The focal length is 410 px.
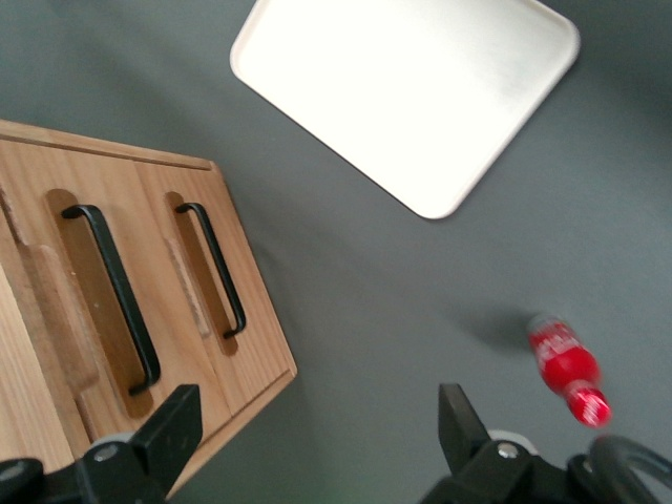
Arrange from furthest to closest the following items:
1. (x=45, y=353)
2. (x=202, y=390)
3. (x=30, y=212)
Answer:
(x=202, y=390) > (x=30, y=212) > (x=45, y=353)

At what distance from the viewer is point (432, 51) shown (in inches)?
19.43

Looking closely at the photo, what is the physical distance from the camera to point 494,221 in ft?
1.64

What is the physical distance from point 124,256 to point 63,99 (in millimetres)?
477

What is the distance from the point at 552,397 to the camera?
0.50 meters

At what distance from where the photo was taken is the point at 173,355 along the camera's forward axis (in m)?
0.40

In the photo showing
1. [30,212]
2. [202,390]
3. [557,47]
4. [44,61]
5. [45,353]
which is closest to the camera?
[45,353]

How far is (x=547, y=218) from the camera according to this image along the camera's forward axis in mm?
479

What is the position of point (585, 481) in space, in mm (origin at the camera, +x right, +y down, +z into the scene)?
(53, 50, 87)

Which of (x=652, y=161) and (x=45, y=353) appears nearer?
(x=45, y=353)

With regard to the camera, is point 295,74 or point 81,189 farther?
point 295,74

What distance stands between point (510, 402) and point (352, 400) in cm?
21.5

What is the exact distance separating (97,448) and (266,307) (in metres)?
0.49

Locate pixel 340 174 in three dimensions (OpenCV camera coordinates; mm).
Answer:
(0, -105, 550)

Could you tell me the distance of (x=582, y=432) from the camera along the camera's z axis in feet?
1.63

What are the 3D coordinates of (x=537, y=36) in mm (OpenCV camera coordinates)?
(224, -247, 457)

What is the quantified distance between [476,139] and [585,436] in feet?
1.28

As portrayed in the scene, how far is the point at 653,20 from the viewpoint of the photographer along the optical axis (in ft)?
1.39

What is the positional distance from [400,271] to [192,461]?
0.32 metres

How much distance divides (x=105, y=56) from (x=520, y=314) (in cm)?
73.6

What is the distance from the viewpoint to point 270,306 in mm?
600

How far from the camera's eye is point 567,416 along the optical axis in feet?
1.64

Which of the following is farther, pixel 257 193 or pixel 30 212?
pixel 257 193
